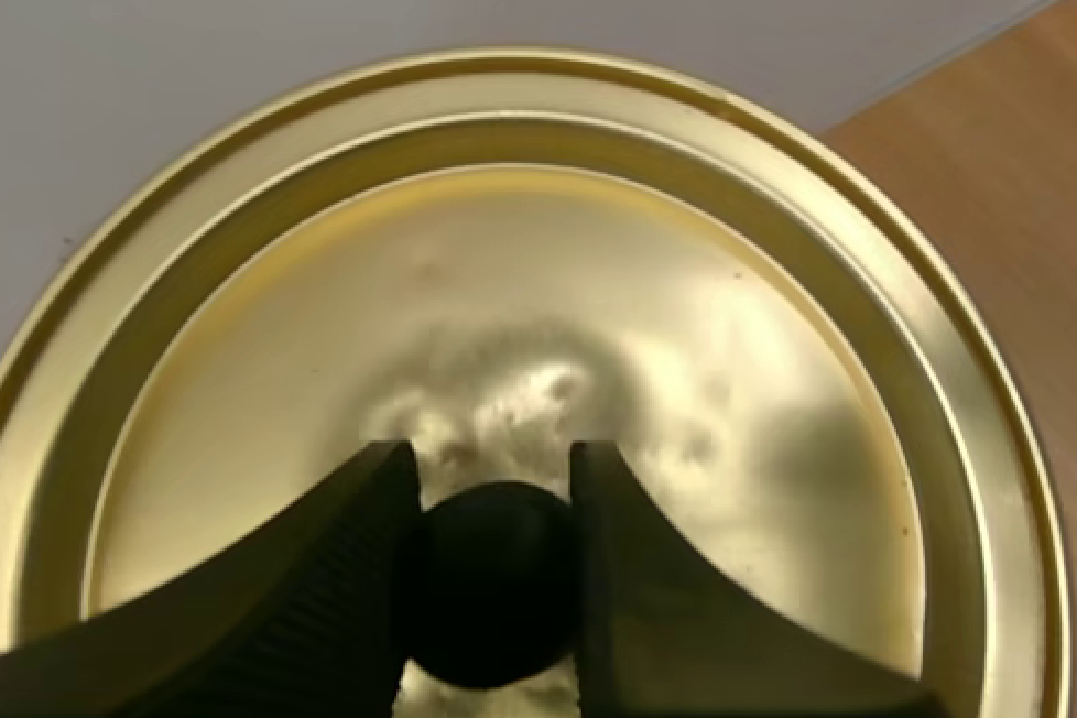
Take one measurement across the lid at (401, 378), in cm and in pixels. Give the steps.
Physical span ~ 15.7 cm
Opposite edges: (21, 337), (1037, 448)
Span in the image = sqrt((1037 - 21)**2 + (448 - 337)**2) = 1022 px
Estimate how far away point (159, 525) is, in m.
0.14
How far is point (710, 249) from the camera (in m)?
0.15
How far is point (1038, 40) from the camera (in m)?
0.42
